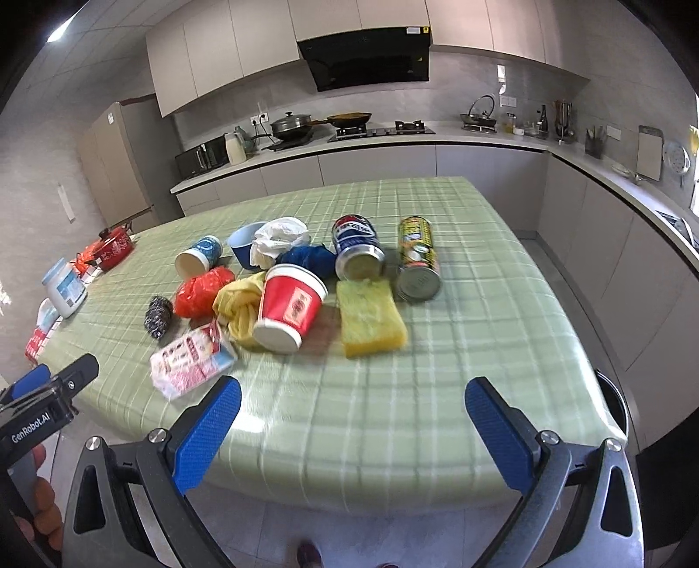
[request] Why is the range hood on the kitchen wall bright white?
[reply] The range hood is actually black, not white.
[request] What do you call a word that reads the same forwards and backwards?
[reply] It is called a palindrome.
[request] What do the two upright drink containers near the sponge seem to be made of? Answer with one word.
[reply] Metal
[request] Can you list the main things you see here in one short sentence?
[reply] I can see paper cups, two cans, a sponge, crumpled cloths or bags, a plastic packet, a covered table, cookware, a stove and kitchen cabinets.
[request] Which is further off, the surface at (x=177, y=172) or the yellow sponge at (x=371, y=317)?
[reply] surface at (x=177, y=172)
[request] If I'm looking through this camera, how far away is the surface at (x=419, y=355) in meters?
[reply] 0.256
